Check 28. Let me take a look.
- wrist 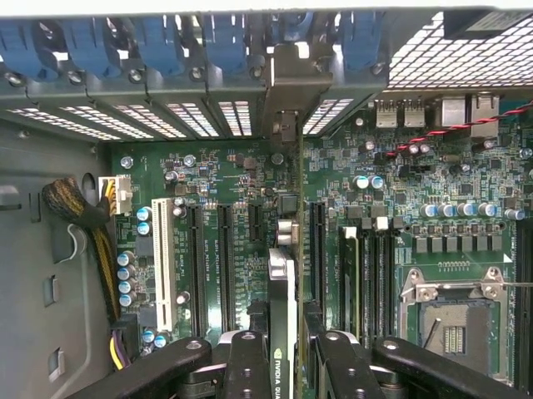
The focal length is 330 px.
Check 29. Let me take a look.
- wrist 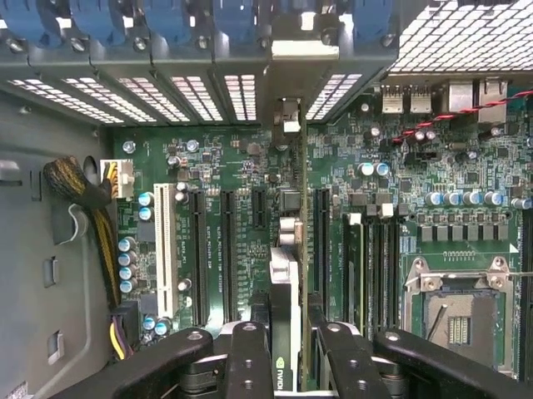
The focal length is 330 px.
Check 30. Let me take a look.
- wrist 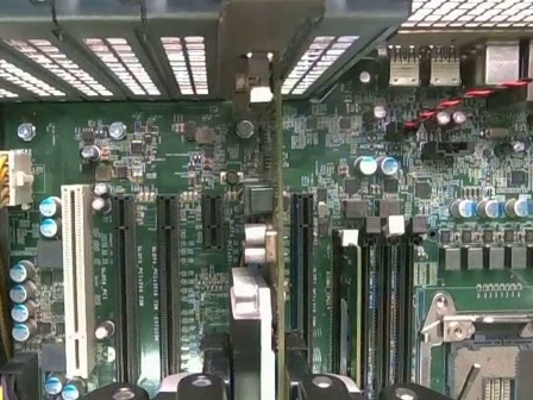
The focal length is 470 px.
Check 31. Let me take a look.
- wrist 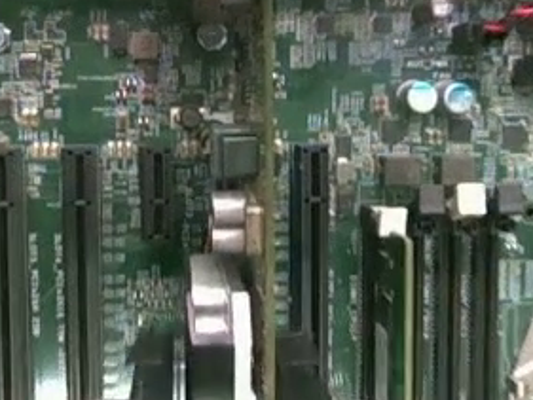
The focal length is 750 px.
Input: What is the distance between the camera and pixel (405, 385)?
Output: 209mm
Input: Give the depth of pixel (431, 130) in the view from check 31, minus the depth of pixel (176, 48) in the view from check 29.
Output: 104mm
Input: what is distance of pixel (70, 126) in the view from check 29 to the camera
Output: 177mm
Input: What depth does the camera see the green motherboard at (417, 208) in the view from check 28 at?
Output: 224mm
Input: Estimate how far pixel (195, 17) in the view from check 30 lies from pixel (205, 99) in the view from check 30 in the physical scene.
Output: 103mm
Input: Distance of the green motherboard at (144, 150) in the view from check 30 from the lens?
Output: 213mm
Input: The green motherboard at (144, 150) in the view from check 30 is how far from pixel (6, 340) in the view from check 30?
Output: 108mm
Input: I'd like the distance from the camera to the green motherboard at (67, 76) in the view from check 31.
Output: 196mm
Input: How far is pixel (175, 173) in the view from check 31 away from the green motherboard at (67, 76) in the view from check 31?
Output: 39mm
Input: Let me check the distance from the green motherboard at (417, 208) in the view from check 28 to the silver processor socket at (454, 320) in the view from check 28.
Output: 83mm
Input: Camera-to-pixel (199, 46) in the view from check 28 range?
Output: 108mm
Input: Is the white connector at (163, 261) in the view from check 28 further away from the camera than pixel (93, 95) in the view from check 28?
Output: yep
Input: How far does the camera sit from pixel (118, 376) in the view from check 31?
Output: 208mm
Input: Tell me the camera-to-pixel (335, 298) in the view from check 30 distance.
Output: 222mm
